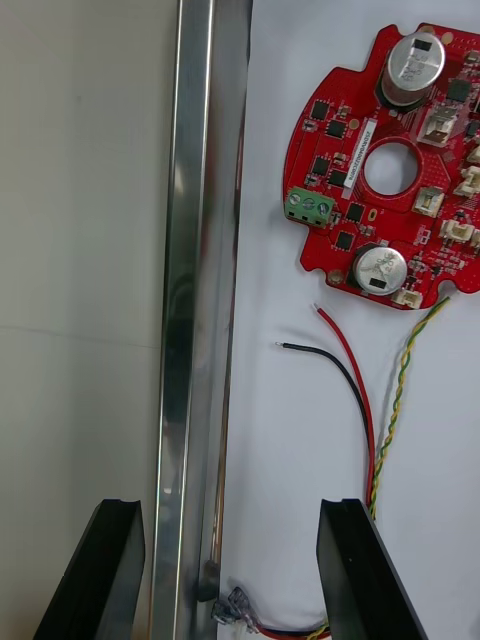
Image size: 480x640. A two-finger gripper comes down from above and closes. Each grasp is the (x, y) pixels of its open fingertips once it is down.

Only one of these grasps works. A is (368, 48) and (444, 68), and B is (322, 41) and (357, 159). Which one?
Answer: A

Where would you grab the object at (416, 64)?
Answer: [[350, 66], [456, 71]]

